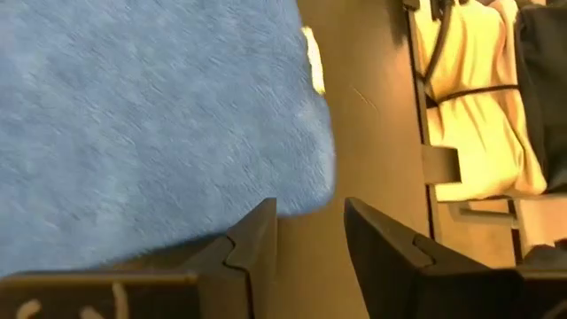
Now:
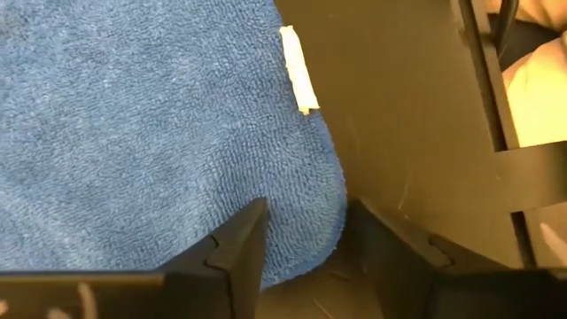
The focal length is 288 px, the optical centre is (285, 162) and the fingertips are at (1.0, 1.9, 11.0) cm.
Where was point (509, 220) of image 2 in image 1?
[423, 188]
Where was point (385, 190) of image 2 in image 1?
[356, 157]
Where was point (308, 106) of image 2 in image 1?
[316, 88]
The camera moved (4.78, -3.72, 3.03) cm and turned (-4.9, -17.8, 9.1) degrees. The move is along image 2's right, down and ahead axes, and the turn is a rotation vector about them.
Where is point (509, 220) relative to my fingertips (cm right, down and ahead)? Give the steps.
In image 1: (423, 188)
Lens distortion: small
With the camera's turn undone = (423, 188) rotated by (4.9, 17.8, -9.1) degrees = (558, 131)
Shift in y = 131 - 220 = -89 px
Pixels from centre = 131 - 162 = -31 px
Depth = (focal length · move down - pixels from centre · move ahead) / shift = (288 · (-3.72) - (-31) · 3.03) / (-89) = (-1071.36 - (-93.93)) / (-89) = -977.43 / (-89) = 11.0 cm
Right of the camera = (x - centre x) · depth / focal length = (509 - 285) · 11.0 / 288 = 8.6 cm
Down from the camera = (y - centre y) · depth / focal length = (220 - 162) · 11.0 / 288 = 2.2 cm
From the fingertips = (right, down, depth) - fingertips = (8.6, 2.2, 11.0) - (1.0, 1.9, 11.0) = (7.6, 0.3, 0.0) cm
Would the fingertips close on that exact spot? no
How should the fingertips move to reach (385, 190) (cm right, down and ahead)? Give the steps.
In image 1: (356, 157)
Lens distortion: small
With the camera's turn undone = (356, 157) rotated by (4.9, 17.8, -9.1) degrees = (459, 109)
Shift in y = 109 - 190 = -81 px
Pixels from centre = 109 - 162 = -53 px
Depth = (focal length · move down - pixels from centre · move ahead) / shift = (288 · (-3.72) - (-53) · 3.03) / (-81) = (-1071.36 - (-160.59)) / (-81) = -910.77 / (-81) = 11.2 cm
Right of the camera = (x - centre x) · depth / focal length = (385 - 285) · 11.2 / 288 = 3.9 cm
Down from the camera = (y - centre y) · depth / focal length = (190 - 162) · 11.2 / 288 = 1.1 cm
From the fingertips = (right, down, depth) - fingertips = (3.9, 1.1, 11.2) - (1.0, 1.9, 11.0) = (2.9, -0.8, 0.2) cm
Would the fingertips close on that exact spot? maybe
